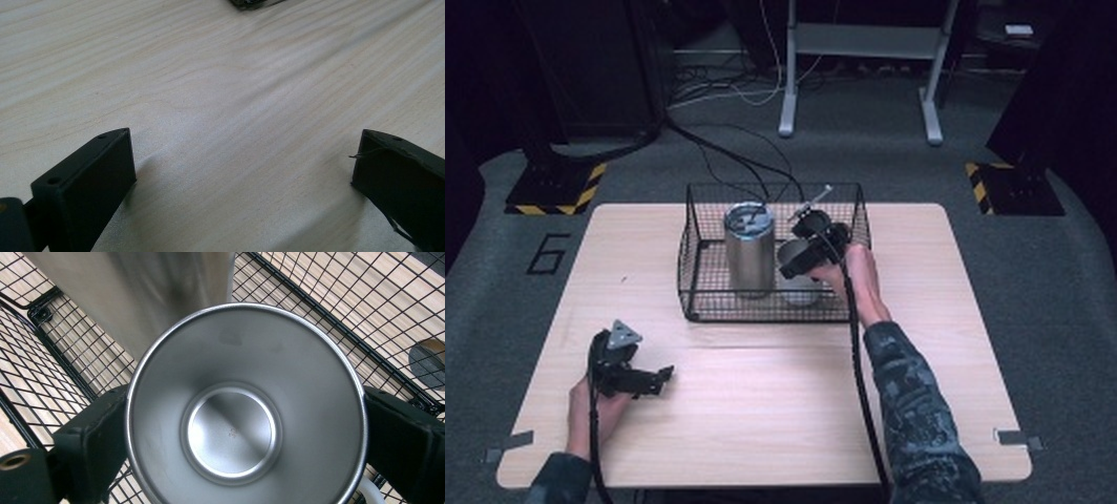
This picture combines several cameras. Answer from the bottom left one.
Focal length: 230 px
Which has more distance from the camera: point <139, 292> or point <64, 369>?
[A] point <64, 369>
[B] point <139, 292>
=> A
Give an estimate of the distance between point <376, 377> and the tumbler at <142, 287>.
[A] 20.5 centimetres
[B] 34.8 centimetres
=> A
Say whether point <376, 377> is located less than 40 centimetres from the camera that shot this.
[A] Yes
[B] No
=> A
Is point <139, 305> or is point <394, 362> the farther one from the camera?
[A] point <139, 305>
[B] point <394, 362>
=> B
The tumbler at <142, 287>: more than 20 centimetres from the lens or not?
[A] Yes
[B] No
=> B
